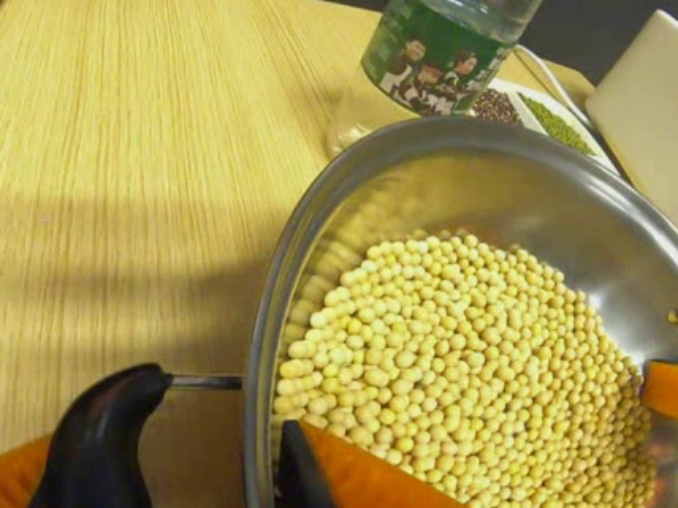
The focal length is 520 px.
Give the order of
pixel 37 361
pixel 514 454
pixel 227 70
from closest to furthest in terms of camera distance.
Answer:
pixel 37 361, pixel 514 454, pixel 227 70

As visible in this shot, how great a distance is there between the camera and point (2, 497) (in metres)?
0.084

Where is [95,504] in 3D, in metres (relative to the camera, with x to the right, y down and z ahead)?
(-0.049, 0.067, 0.092)

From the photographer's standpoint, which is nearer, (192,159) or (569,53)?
(192,159)

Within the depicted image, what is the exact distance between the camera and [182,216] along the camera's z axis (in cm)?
21.3

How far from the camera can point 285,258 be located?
13.1 cm

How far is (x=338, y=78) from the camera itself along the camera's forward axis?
34.0 cm

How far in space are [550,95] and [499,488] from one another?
447 millimetres

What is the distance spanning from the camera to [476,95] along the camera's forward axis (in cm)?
23.1

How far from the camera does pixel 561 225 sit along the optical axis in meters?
0.246

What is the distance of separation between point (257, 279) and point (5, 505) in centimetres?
14.6

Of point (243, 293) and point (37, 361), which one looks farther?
point (243, 293)

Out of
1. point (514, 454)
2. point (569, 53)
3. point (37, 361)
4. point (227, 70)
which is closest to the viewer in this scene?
point (37, 361)

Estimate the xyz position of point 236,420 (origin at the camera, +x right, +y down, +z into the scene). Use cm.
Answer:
(-3.3, 6.9, 17.2)

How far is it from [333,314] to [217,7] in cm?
30.5

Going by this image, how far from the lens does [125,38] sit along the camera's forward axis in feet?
0.906

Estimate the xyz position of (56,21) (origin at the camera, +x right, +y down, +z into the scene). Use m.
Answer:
(-0.178, -0.180, 0.261)

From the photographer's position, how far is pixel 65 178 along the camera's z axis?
0.196 meters

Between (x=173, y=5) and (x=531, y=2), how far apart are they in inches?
10.54

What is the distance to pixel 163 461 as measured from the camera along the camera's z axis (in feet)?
0.494

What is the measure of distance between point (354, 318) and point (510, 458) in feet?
0.335

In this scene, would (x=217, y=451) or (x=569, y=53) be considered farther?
(x=569, y=53)

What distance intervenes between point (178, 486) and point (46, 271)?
106 mm
